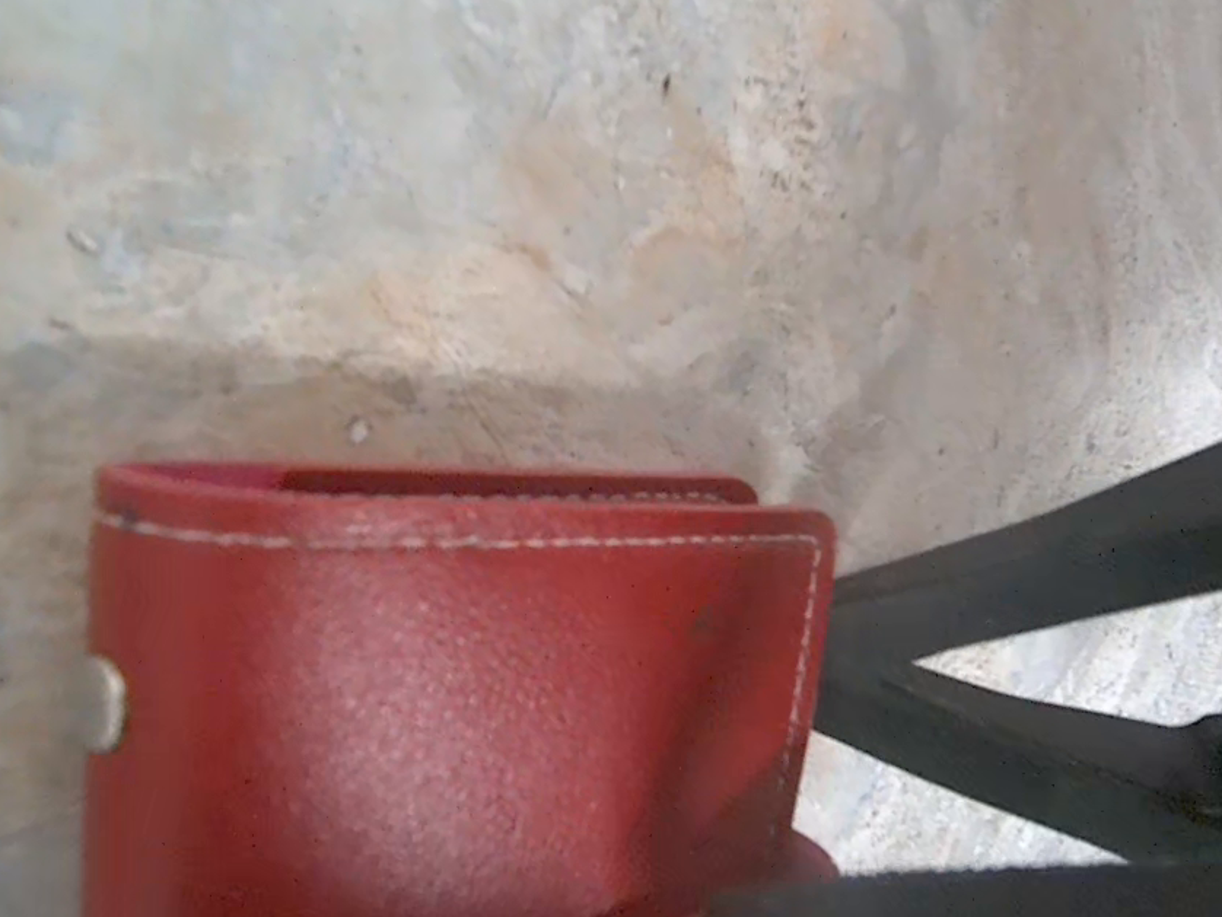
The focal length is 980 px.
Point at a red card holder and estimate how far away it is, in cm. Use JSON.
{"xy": [467, 685], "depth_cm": 8.8}
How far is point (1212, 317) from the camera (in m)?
0.20
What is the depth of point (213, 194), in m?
0.08
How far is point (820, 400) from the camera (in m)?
0.13
